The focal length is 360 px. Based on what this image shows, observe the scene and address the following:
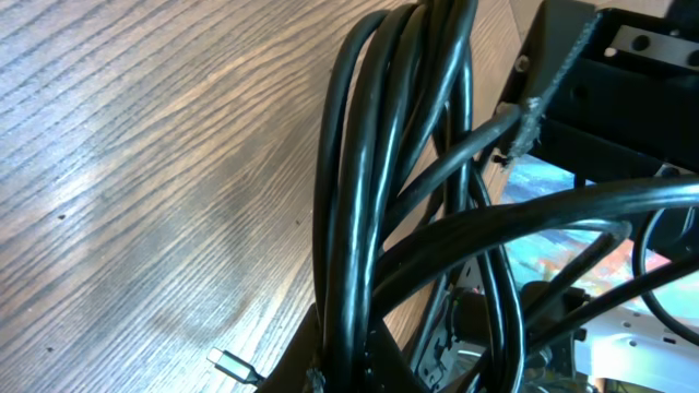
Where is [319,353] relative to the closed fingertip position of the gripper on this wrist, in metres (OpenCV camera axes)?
(-0.006, -0.001, -0.021)

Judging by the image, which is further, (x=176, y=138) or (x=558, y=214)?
(x=176, y=138)

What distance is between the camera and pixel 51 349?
7.77 inches

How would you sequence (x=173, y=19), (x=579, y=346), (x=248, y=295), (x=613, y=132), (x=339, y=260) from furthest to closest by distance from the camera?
(x=579, y=346) → (x=248, y=295) → (x=173, y=19) → (x=613, y=132) → (x=339, y=260)

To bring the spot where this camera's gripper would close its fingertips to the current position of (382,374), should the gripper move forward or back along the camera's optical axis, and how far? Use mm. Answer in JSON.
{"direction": "back", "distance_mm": 35}

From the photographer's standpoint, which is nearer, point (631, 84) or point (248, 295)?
point (631, 84)

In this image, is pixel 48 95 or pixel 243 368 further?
pixel 243 368

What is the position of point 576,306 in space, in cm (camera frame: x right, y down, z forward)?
(23.0, 11.2, 35.9)

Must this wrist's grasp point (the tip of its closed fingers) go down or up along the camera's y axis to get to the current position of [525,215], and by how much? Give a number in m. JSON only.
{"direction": "up", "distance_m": 0.029}

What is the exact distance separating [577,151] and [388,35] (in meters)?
0.12

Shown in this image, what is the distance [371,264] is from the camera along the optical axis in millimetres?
78

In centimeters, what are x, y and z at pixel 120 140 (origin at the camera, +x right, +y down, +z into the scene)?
(-14.4, -3.6, 22.1)

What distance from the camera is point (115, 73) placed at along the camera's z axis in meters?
0.22

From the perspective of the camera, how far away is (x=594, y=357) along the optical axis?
1.081 ft

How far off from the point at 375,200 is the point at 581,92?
146mm

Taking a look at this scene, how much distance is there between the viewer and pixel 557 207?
0.270 feet

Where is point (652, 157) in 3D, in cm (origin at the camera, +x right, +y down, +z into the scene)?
(13.2, -1.7, 15.4)

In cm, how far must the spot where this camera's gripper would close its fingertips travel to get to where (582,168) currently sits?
14.1

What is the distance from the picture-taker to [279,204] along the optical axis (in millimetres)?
305

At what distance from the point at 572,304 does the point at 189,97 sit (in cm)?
40.2

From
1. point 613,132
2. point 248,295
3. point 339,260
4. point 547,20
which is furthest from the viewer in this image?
point 248,295

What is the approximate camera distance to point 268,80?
29.7 centimetres

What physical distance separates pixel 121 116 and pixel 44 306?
117 millimetres

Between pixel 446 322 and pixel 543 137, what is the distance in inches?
12.73

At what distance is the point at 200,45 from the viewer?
257 millimetres

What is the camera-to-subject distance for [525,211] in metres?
0.08

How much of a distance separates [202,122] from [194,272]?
0.355ft
